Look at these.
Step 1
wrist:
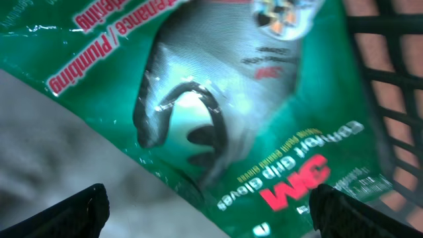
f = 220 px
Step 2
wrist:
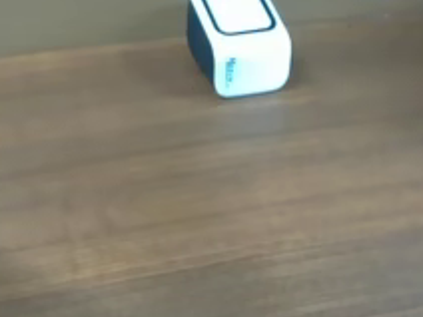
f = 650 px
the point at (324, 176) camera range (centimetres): 62.4
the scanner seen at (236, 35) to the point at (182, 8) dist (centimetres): 13.9
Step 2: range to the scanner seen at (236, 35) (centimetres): 70.3
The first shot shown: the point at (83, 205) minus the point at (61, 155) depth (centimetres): -4.7
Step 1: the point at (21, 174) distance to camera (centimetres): 12.4
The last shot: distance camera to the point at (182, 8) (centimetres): 81.6
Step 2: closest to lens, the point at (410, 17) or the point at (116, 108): point at (116, 108)
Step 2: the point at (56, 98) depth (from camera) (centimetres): 69.8
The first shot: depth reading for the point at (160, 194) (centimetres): 15.9
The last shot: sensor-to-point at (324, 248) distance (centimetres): 54.5
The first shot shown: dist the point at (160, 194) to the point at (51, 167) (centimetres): 7.2
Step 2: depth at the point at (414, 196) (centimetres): 61.2
